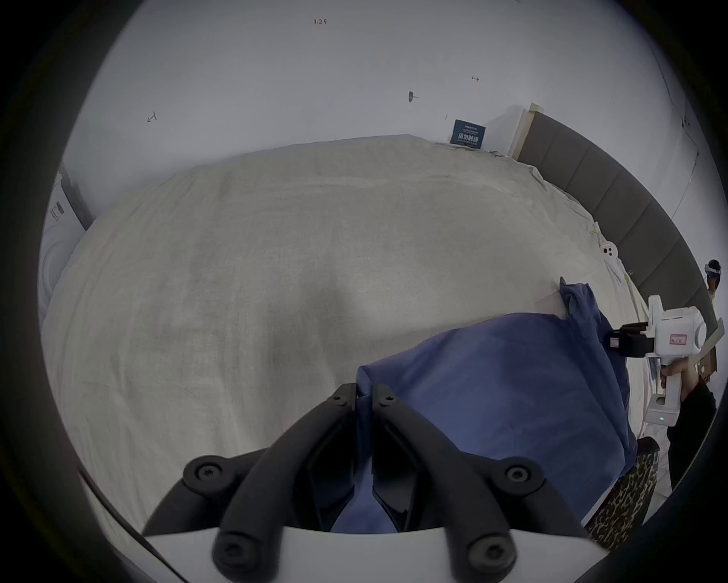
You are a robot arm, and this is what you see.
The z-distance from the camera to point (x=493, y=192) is 44.5 centimetres.
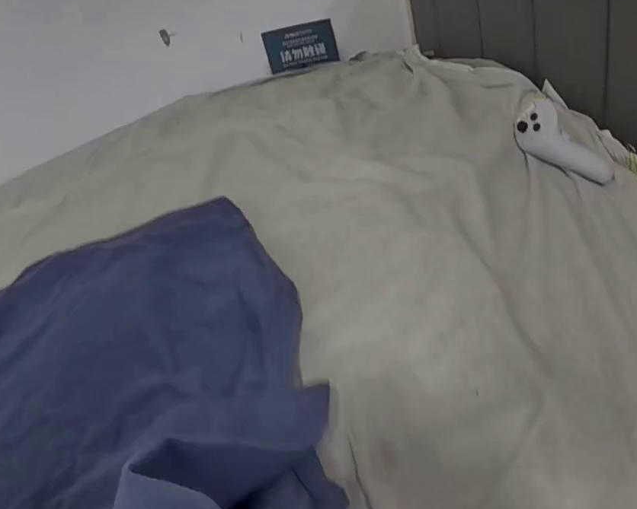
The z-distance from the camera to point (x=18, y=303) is 36.0 centimetres.
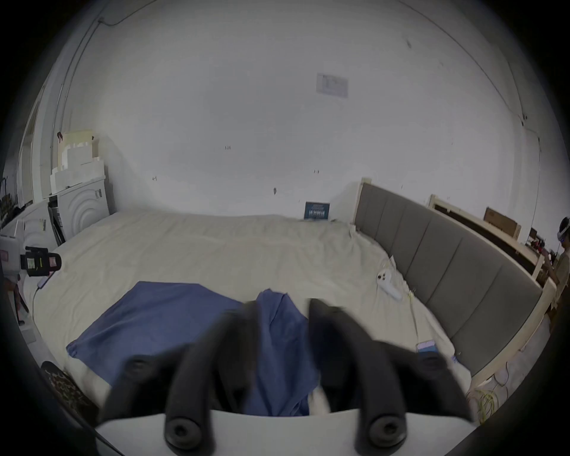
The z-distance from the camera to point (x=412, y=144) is 99.0 centimetres.
